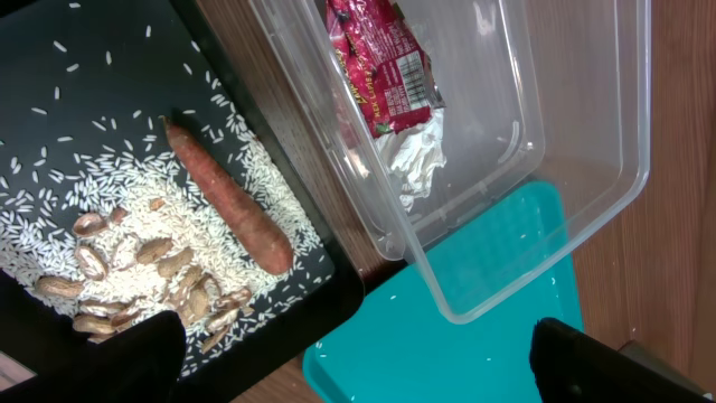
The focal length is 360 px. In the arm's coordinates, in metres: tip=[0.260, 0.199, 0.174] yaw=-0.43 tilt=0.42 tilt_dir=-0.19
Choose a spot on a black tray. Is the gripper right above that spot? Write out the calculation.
Black tray: at (40, 341)
Where the gripper would land: (254, 165)
Offset right in the image ≈ -0.143 m
Offset up in the image ≈ -0.099 m
Image right, in the arm's axes = (cos(yaw), sin(yaw)) = (cos(-0.43), sin(-0.43)) = (0.909, -0.417)
Image up, in the arm's axes = (-sin(yaw), cos(yaw)) = (0.417, 0.909)
Move = offset right * image right + offset up * image up = -0.143 * (0.909, -0.417) + (-0.099) * (0.417, 0.909) = (-0.171, -0.030) m
Target = tip + move = (0.260, 0.199) + (-0.171, -0.030) = (0.089, 0.169) m
Distance to move = sqrt((-0.171)^2 + (-0.030)^2) = 0.174 m
Lined up (within 0.02 m)? 0.174 >= 0.02, so no
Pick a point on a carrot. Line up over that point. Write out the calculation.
Carrot: at (257, 231)
Where the gripper would land: (254, 165)
Offset right in the image ≈ -0.005 m
Offset up in the image ≈ -0.039 m
Image right, in the arm's axes = (cos(yaw), sin(yaw)) = (cos(-0.43), sin(-0.43)) = (0.909, -0.417)
Image up, in the arm's axes = (-sin(yaw), cos(yaw)) = (0.417, 0.909)
Move = offset right * image right + offset up * image up = -0.005 * (0.909, -0.417) + (-0.039) * (0.417, 0.909) = (-0.021, -0.033) m
Target = tip + move = (0.260, 0.199) + (-0.021, -0.033) = (0.239, 0.166) m
Distance to move = sqrt((-0.021)^2 + (-0.033)^2) = 0.039 m
Lined up before the move (within 0.02 m)? 0.039 >= 0.02, so no
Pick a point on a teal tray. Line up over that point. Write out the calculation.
Teal tray: at (398, 356)
Where the gripper would land: (254, 165)
Offset right in the image ≈ 0.125 m
Offset up in the image ≈ -0.215 m
Image right, in the arm's axes = (cos(yaw), sin(yaw)) = (cos(-0.43), sin(-0.43)) = (0.909, -0.417)
Image up, in the arm's axes = (-sin(yaw), cos(yaw)) = (0.417, 0.909)
Move = offset right * image right + offset up * image up = 0.125 * (0.909, -0.417) + (-0.215) * (0.417, 0.909) = (0.024, -0.248) m
Target = tip + move = (0.260, 0.199) + (0.024, -0.248) = (0.284, -0.049) m
Distance to move = sqrt(0.024^2 + (-0.248)^2) = 0.249 m
Lined up before the move (within 0.02 m)? 0.249 >= 0.02, so no
